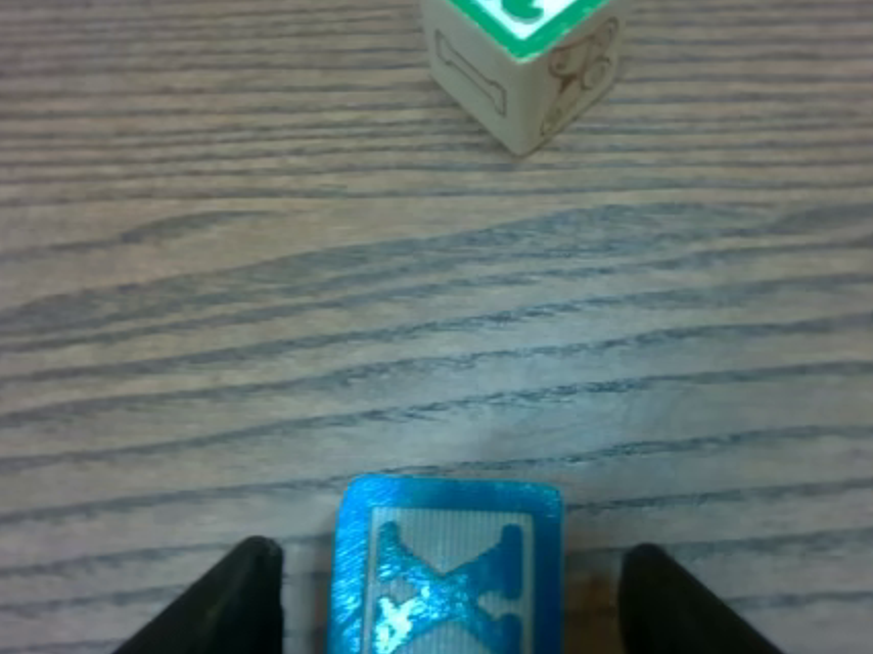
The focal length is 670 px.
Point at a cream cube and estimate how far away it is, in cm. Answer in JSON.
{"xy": [522, 21], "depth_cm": 11.4}
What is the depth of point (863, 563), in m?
0.113
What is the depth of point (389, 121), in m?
0.143
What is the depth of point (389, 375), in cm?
12.7
